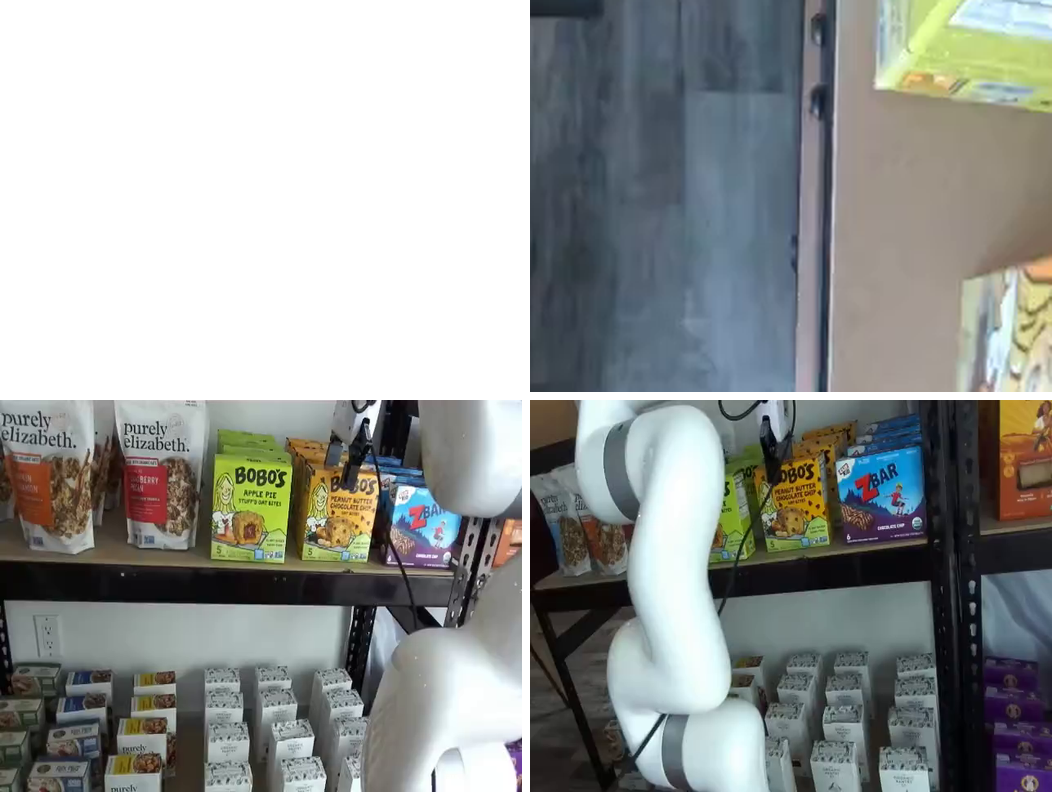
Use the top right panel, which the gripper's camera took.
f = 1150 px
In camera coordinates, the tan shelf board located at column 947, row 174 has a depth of 284 millimeters.
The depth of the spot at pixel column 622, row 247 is 999 millimeters.
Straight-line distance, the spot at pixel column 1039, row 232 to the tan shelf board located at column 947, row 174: 27 millimeters.
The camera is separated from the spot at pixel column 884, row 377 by 278 millimeters.
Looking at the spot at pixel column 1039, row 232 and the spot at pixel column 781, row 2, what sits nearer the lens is the spot at pixel column 1039, row 232.
